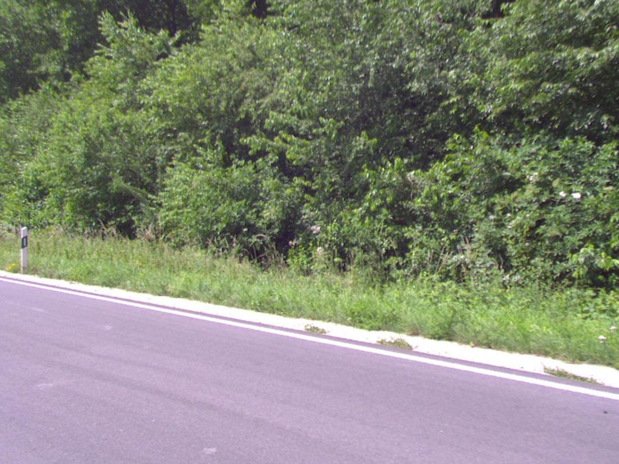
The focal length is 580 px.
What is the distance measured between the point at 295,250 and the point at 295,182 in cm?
223

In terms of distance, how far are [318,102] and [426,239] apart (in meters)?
4.01

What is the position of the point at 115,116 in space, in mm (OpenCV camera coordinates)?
(-6592, -3846, 19487)

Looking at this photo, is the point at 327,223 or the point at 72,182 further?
the point at 72,182

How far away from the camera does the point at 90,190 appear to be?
2324cm

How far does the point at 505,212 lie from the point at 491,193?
0.66 m

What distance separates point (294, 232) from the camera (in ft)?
45.5

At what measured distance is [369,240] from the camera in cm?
1192

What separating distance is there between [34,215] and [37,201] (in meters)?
1.08

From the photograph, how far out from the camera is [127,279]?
36.7ft

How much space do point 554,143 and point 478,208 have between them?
1.76 m

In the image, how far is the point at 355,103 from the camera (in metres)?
14.6

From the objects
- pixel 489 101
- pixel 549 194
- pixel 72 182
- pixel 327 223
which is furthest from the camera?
pixel 72 182

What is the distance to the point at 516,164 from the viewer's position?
34.6 ft

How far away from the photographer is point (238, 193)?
14306 millimetres

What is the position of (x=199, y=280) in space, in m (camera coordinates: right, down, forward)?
(-1.85, 0.79, 9.77)

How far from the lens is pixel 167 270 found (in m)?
12.2

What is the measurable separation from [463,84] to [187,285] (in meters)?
7.43

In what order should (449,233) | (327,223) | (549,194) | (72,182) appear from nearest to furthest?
(549,194)
(449,233)
(327,223)
(72,182)

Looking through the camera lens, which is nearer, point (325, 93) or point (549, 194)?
point (549, 194)

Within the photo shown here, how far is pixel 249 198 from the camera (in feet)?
47.8

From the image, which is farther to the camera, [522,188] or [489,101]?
[489,101]

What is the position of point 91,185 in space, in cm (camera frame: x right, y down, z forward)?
(-753, -156, 1989)
